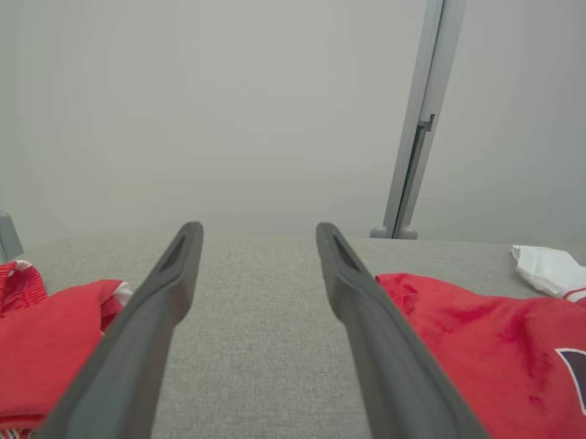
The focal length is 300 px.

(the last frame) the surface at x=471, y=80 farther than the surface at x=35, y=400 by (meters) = 0.454
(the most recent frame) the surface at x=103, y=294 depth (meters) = 0.199
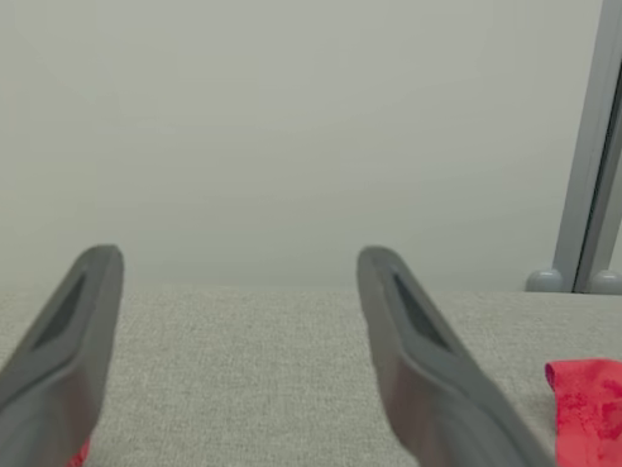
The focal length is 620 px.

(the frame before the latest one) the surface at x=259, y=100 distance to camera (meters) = 0.601
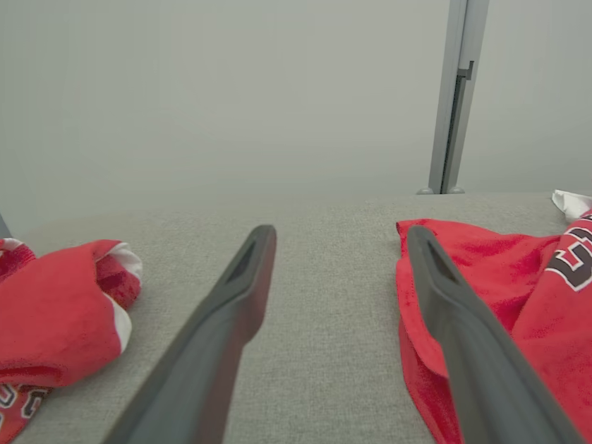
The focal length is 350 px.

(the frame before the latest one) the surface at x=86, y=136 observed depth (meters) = 0.696
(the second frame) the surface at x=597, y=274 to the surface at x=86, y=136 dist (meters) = 0.615
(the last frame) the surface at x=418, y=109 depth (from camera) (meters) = 0.645
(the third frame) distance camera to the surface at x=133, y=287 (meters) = 0.279
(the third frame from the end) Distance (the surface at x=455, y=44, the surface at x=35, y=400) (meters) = 0.748
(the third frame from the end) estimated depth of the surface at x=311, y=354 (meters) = 0.240
